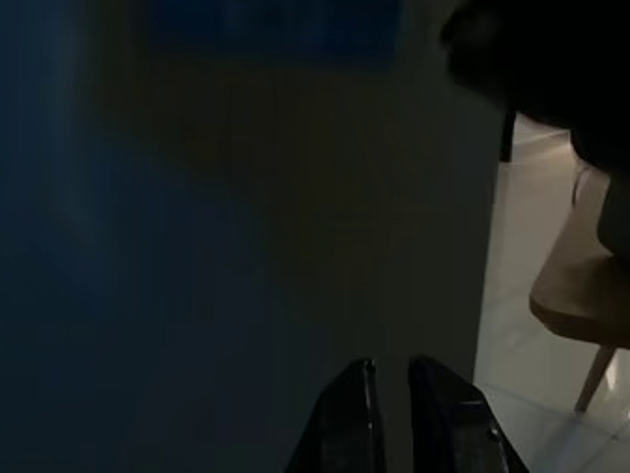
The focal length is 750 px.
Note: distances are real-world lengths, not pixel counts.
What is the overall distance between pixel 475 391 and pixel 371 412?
1.3 cm

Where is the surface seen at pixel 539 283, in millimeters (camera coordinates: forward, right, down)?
(572, 172, 36)

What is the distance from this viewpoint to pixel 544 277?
57.8cm

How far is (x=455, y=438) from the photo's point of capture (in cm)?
8.1

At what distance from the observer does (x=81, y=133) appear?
0.631 feet

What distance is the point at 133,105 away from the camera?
201mm

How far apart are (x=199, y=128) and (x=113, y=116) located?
2.8cm

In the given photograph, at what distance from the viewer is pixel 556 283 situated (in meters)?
0.57

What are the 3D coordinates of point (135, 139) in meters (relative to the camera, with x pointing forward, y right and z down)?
(0.204, -0.048, -0.026)

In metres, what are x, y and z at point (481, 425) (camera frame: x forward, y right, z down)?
(0.083, 0.019, 0.021)

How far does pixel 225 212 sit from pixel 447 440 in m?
0.16

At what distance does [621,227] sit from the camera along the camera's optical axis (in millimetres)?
584

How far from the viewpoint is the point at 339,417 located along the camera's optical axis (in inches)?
3.45

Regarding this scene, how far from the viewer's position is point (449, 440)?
0.08m

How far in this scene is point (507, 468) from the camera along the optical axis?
7.8 cm
